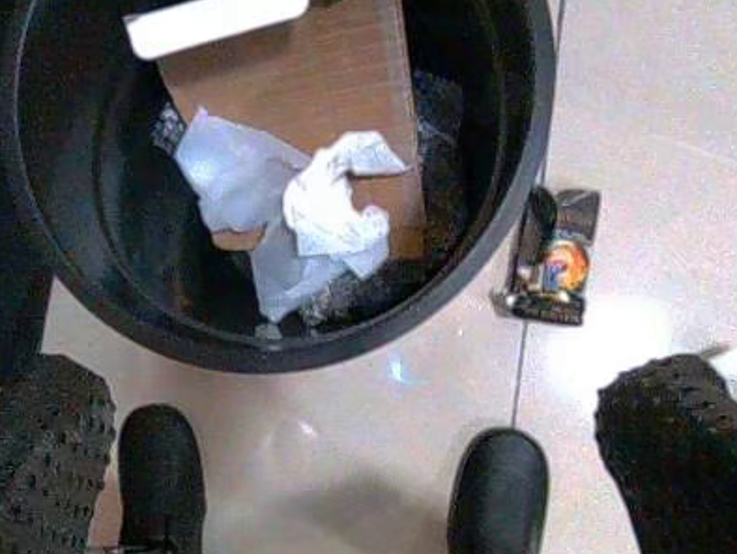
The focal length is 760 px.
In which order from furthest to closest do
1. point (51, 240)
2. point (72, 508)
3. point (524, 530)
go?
point (524, 530) > point (51, 240) > point (72, 508)

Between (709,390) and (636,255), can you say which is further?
(636,255)

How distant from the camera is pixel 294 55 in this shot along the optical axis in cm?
42.3

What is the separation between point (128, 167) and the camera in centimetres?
42.5

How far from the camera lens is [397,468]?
1.825 ft

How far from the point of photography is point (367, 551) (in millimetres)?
555

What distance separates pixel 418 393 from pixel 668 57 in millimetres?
299

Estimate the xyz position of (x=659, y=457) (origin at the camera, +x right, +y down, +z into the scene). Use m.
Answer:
(0.034, 0.021, 0.089)

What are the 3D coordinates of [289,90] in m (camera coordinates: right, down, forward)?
(-0.046, -0.104, 0.433)

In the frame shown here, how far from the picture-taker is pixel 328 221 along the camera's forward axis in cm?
43.8

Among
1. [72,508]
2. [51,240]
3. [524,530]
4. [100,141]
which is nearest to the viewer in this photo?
[72,508]

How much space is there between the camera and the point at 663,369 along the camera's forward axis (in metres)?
0.097

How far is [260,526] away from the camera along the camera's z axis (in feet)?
1.856

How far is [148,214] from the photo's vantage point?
43.6cm

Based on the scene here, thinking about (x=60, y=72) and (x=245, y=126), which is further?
(x=245, y=126)

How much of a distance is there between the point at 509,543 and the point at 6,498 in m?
0.504

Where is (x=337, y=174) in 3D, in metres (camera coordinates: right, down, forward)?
(-0.019, -0.057, 0.435)

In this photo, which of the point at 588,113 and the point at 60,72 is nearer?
the point at 60,72

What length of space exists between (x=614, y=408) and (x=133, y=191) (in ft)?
1.219

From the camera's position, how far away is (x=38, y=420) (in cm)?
7.8

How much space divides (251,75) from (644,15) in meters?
0.306

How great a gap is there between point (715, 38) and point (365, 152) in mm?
289

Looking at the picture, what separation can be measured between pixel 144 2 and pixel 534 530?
1.379 ft
